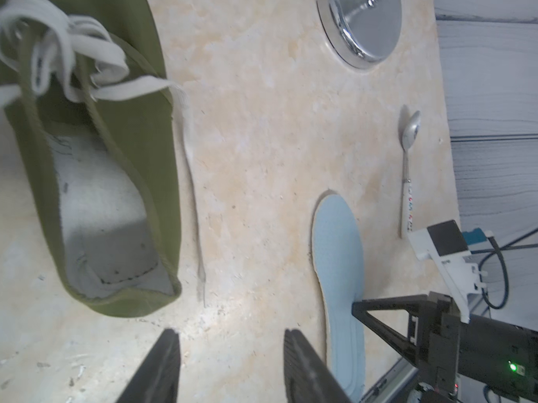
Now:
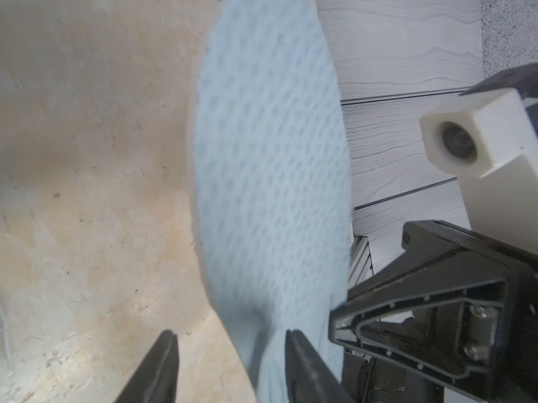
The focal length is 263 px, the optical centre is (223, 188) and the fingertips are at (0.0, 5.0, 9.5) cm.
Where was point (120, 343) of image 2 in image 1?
[256, 314]
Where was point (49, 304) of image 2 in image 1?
[223, 275]
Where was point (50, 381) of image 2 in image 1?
[218, 324]
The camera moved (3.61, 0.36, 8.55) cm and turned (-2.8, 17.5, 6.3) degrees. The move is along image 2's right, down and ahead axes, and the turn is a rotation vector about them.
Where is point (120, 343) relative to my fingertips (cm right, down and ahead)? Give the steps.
Match in image 1: (256, 314)
Lens distortion: small
Corrected for the turn = (256, 314) rotated by (2.8, -17.5, -6.3) degrees = (188, 299)
Disparity in x = 188 - 120 = 68 px
Pixels from centre = 188 - 223 = -35 px
Depth = (focal length * move right - pixels from centre * move ahead) / disparity = (263 * 3.61 - (-35) * 8.55) / 68 = (949.43 - (-299.25)) / 68 = 1248.68 / 68 = 18.4 cm
Right of the camera: about -7.2 cm
Down from the camera: about 10.1 cm
From the fingertips = (right, down, depth) - fingertips = (-7.2, 10.1, 18.4) - (0.0, 5.0, 9.5) = (-7.2, 5.1, 8.9) cm
Would the fingertips close on that exact spot? no
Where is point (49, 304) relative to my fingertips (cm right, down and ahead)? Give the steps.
Match in image 1: (223, 275)
Lens distortion: small
Corrected for the turn = (223, 275) rotated by (2.8, -17.5, -6.3) degrees = (150, 268)
Disparity in x = 150 - 49 = 101 px
Pixels from centre = 150 - 223 = -73 px
Depth = (focal length * move right - pixels from centre * move ahead) / disparity = (263 * 3.61 - (-73) * 8.55) / 101 = (949.43 - (-624.15)) / 101 = 1573.58 / 101 = 15.6 cm
Right of the camera: about -10.4 cm
Down from the camera: about 6.4 cm
From the fingertips = (right, down, depth) - fingertips = (-10.4, 6.4, 15.6) - (0.0, 5.0, 9.5) = (-10.4, 1.4, 6.1) cm
Would the fingertips close on that exact spot? no
